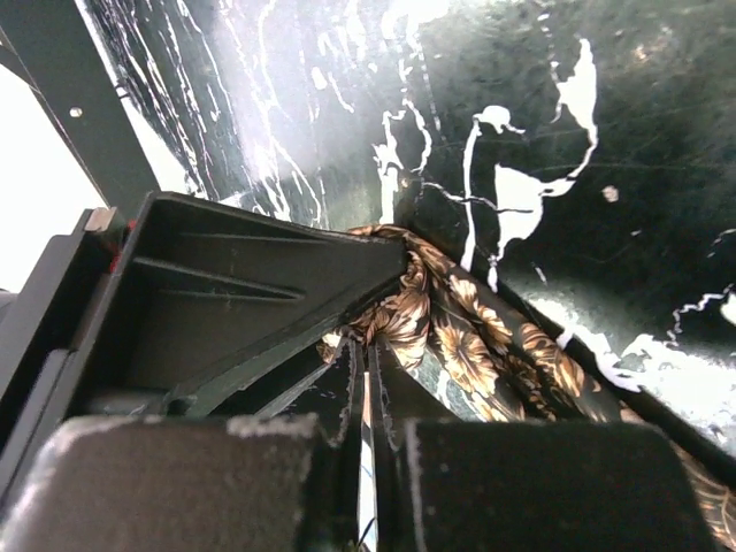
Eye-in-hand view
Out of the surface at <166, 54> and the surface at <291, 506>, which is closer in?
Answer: The surface at <291, 506>
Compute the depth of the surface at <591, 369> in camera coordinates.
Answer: 109 mm
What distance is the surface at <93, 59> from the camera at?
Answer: 339 mm
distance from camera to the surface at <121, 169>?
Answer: 404 mm
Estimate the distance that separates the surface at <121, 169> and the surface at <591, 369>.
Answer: 425 mm
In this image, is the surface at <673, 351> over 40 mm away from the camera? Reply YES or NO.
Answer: YES
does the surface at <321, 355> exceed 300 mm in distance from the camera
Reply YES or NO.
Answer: NO
